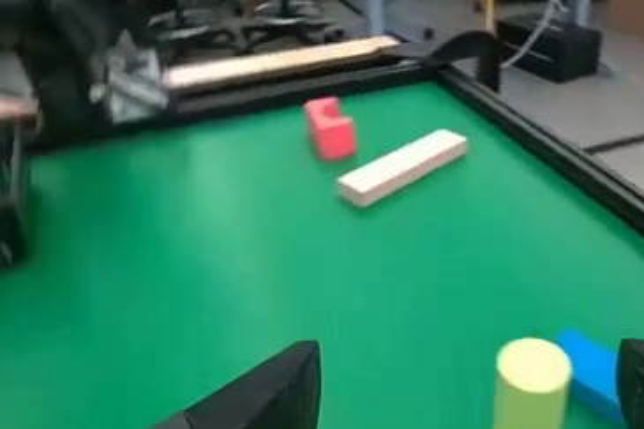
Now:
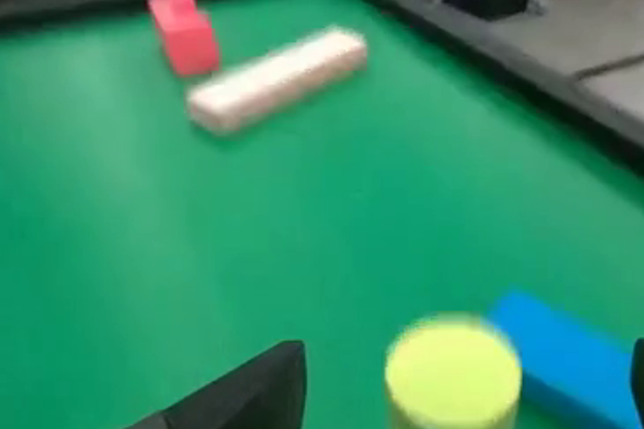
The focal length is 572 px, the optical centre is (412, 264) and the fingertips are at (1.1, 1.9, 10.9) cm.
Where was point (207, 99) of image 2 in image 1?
[351, 180]
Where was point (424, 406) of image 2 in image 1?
[515, 381]
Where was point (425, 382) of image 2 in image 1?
[518, 368]
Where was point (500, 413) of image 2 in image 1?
[558, 386]
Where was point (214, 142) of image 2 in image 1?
[355, 211]
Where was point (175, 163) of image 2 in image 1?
[330, 226]
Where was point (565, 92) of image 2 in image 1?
[619, 185]
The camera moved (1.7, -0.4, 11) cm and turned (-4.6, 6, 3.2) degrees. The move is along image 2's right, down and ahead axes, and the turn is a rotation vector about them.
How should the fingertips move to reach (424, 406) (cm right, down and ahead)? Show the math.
Match in image 1: (515, 381)
Lens distortion: small
Without the rotation = (515, 381) rotated by (4.6, -6, -3.2) degrees = (458, 328)
Disparity in y = 328 − 406 = -78 px
Pixels from centre = 328 − 264 = 64 px
Depth = (focal length × move down − pixels from centre × move ahead) ÷ disparity = (572 × (-0.4) − 64 × 11) ÷ (-78) = (-228.8 − 704) ÷ (-78) = -932.8 ÷ (-78) = 12.0 cm
Right of the camera = (x − centre x) × depth ÷ focal length = (424 − 412) × 12.0 ÷ 572 = 0.3 cm
Down from the camera = (y − centre y) × depth ÷ focal length = (406 − 264) × 12.0 ÷ 572 = 3.0 cm
Offset = (right, down, depth) − fingertips = (0.3, 3.0, 12.0) − (1.1, 1.9, 10.9) = (-0.8, 1.1, 1.1) cm
Is that point where the fingertips would close? maybe
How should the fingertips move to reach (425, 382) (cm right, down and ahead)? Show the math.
Match in image 1: (518, 368)
Lens distortion: small
Without the rotation = (518, 368) rotated by (4.6, -6, -3.2) degrees = (460, 316)
Disparity in y = 316 − 382 = -66 px
Pixels from centre = 316 − 264 = 52 px
Depth = (focal length × move down − pixels from centre × move ahead) ÷ disparity = (572 × (-0.4) − 52 × 11) ÷ (-66) = (-228.8 − 572) ÷ (-66) = -800.8 ÷ (-66) = 12.1 cm
Right of the camera = (x − centre x) × depth ÷ focal length = (425 − 412) × 12.1 ÷ 572 = 0.3 cm
Down from the camera = (y − centre y) × depth ÷ focal length = (382 − 264) × 12.1 ÷ 572 = 2.5 cm
Offset = (right, down, depth) − fingertips = (0.3, 2.5, 12.1) − (1.1, 1.9, 10.9) = (-0.8, 0.6, 1.2) cm
Is that point where the fingertips would close? maybe
